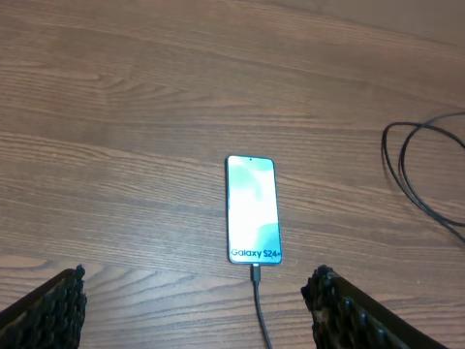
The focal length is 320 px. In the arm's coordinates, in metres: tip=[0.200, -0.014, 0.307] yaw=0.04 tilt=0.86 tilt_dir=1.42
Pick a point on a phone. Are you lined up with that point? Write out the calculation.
Phone: at (254, 228)
Where the gripper would land, going straight down: (130, 298)
Error right in the picture ≈ 0.166 m
Error up in the picture ≈ 0.093 m
Picture right, in the arm's axes = (cos(yaw), sin(yaw)) = (cos(0.04), sin(0.04)) = (0.999, 0.040)
Picture up, in the arm's axes = (-sin(yaw), cos(yaw)) = (-0.040, 0.999)
Move = error right × picture right + error up × picture up = 0.166 × (0.999, 0.040) + 0.093 × (-0.040, 0.999) = (0.162, 0.100) m
Target = tip + move = (0.200, -0.014) + (0.162, 0.100) = (0.362, 0.086) m
Distance to move = √(0.162² + 0.100²) = 0.190 m
Lined up (within 0.02 m)? 0.190 ≥ 0.02, so no
